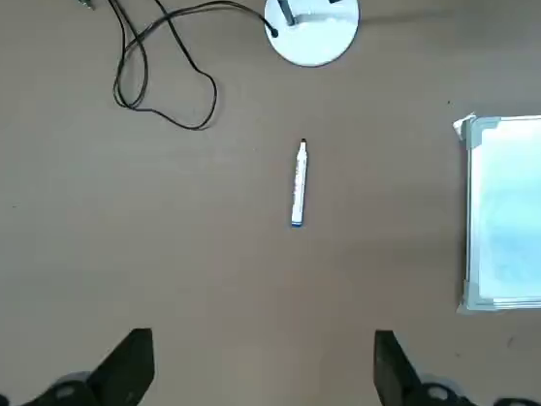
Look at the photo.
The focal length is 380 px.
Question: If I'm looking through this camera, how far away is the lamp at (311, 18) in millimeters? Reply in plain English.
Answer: 553mm from the camera.

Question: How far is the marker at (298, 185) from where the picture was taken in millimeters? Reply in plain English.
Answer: Looks like 581mm.

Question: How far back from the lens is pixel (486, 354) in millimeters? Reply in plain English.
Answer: It's roughly 582mm from the lens.

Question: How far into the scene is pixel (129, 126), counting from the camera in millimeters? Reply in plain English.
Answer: 607mm from the camera.

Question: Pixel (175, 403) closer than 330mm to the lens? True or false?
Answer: false

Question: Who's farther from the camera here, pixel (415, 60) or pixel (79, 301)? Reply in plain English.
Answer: Pixel (79, 301) is the farther one.

